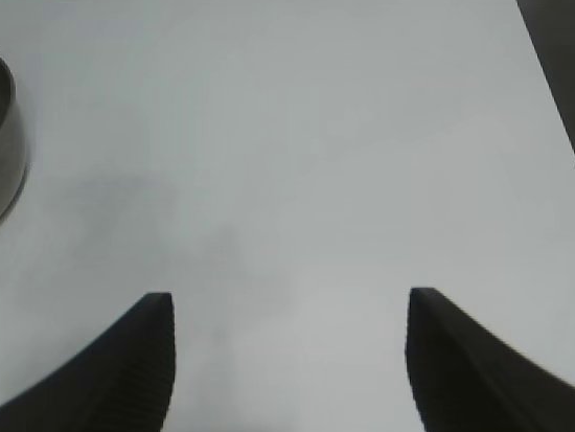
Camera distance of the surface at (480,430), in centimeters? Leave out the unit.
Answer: 8.5
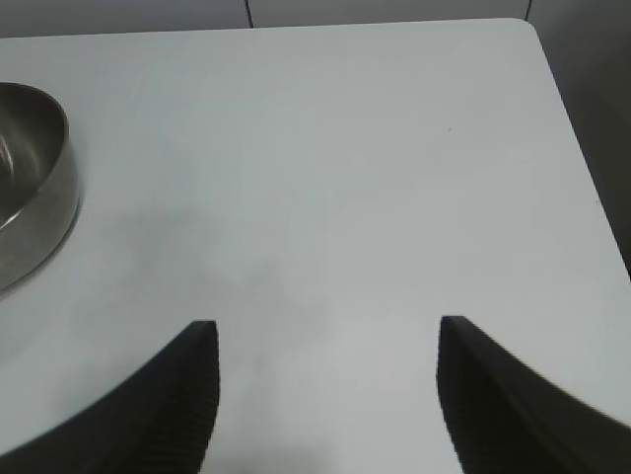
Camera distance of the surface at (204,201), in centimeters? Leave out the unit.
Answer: 44.2
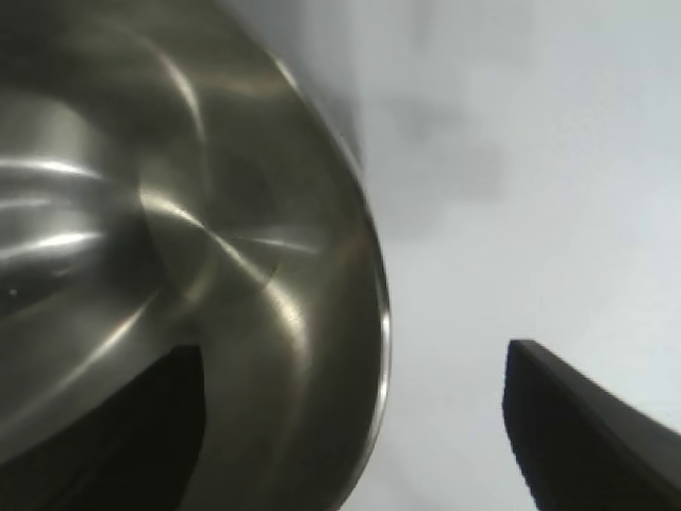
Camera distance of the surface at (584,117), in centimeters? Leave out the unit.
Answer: 20.1
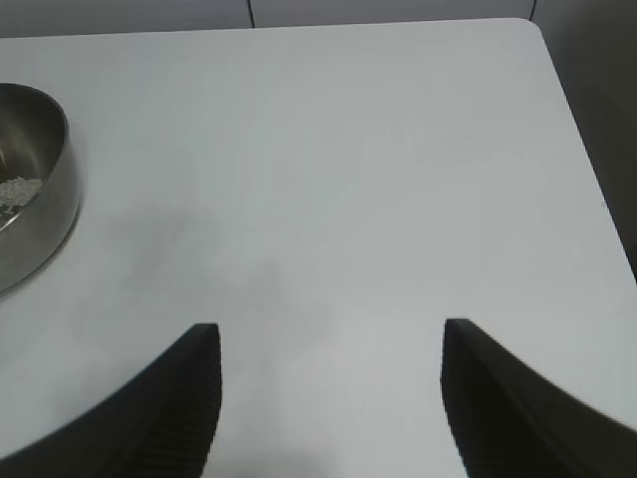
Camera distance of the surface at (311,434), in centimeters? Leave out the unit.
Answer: 31.4
